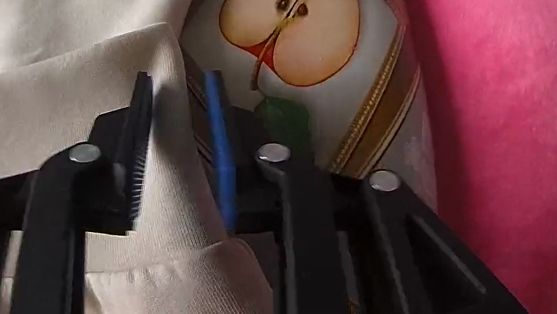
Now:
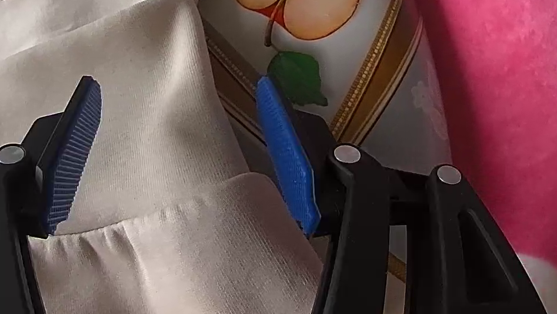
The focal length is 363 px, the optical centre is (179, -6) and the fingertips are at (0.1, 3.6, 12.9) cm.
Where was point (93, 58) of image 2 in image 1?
[61, 95]
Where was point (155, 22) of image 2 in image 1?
[132, 60]
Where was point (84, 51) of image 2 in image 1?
[53, 87]
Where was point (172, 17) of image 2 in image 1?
[151, 56]
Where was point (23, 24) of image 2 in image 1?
out of view
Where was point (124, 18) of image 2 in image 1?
[98, 53]
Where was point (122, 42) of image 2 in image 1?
[93, 81]
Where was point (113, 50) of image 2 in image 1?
[83, 89]
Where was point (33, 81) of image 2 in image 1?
out of view
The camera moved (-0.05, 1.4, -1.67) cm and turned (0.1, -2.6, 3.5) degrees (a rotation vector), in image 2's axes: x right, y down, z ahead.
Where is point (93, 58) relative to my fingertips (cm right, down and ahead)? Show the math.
Match in image 1: (61, 95)
Lens distortion: too large to triangulate
Estimated depth ≈ 15.2 cm
Right of the camera = (x - centre x) × depth / focal length = (93 - 179) × 15.2 / 363 = -3.6 cm
Down from the camera = (y - centre y) × depth / focal length = (58 - (-6)) × 15.2 / 363 = 2.7 cm
From the fingertips = (right, down, depth) - fingertips = (-3.6, 2.7, 15.2) - (0.1, 3.6, 12.9) = (-3.7, -0.9, 2.3) cm
Is that point where the fingertips would close? no
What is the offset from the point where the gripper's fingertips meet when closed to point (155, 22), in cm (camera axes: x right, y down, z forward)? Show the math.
Match in image 1: (132, 60)
Lens distortion: small
Without the rotation = (132, 60) rotated by (-0.1, 2.6, -3.5) degrees = (153, 63)
Shift in y = 63 - 22 = 41 px
Pixels from centre = 63 - (-6) = 69 px
Depth = (focal length × move down - pixels from centre × move ahead) / shift = (363 × 1.4 - 69 × (-1.67)) / 41 = (508.2 - (-115.23)) / 41 = 623.43 / 41 = 15.2 cm
Right of the camera = (x - centre x) × depth / focal length = (155 - 179) × 15.2 / 363 = -1.0 cm
Down from the camera = (y - centre y) × depth / focal length = (22 - (-6)) × 15.2 / 363 = 1.2 cm
From the fingertips = (right, down, depth) - fingertips = (-1.0, 1.2, 15.2) - (0.1, 3.6, 12.9) = (-1.1, -2.4, 2.3) cm
Is that point where the fingertips would close? no
